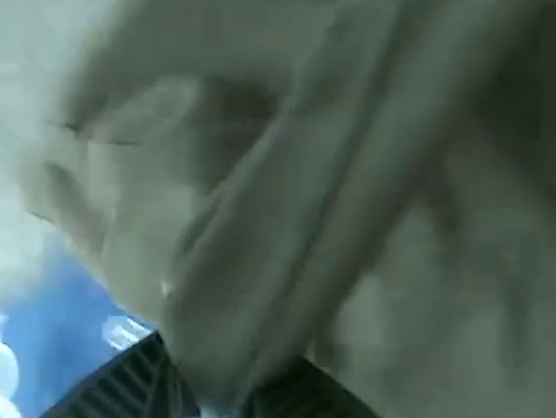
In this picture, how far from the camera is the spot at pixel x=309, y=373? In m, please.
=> 0.114 metres, roughly.
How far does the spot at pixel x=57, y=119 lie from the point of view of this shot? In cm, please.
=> Somewhere near 24.4 centimetres.
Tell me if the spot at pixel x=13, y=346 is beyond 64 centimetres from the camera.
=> No
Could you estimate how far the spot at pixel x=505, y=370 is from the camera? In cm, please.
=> It's roughly 22.8 centimetres from the lens.
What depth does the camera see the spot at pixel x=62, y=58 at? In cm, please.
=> 24.0 centimetres or so.
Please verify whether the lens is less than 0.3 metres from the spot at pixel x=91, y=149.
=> Yes
